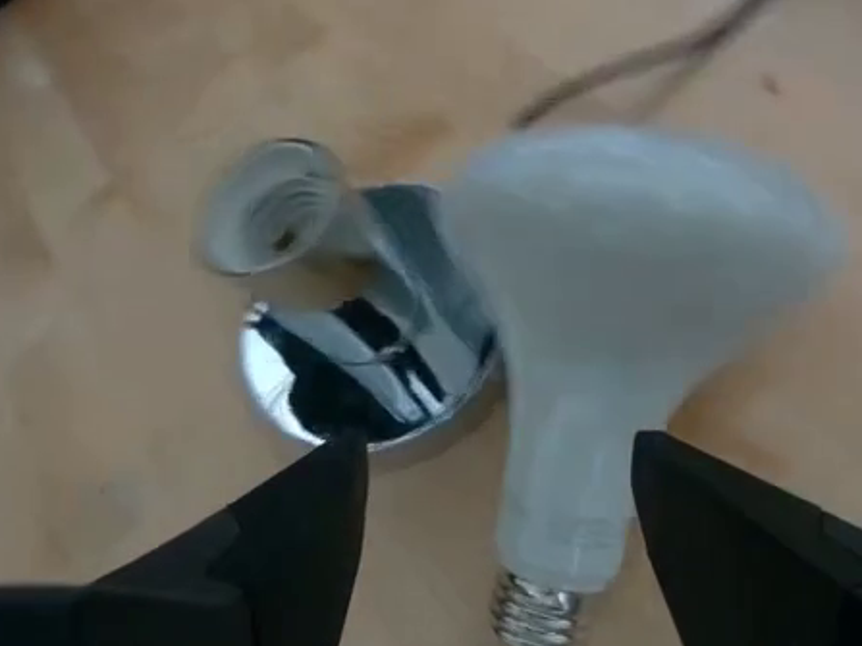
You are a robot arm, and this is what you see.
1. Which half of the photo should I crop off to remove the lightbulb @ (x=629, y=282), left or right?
Right.
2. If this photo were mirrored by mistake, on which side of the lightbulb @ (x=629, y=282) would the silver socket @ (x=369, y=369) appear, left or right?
Right.
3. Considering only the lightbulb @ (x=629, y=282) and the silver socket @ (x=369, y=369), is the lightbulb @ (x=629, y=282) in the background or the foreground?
The foreground.
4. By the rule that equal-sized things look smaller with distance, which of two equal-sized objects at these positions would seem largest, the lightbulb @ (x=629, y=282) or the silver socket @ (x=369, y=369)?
The lightbulb.
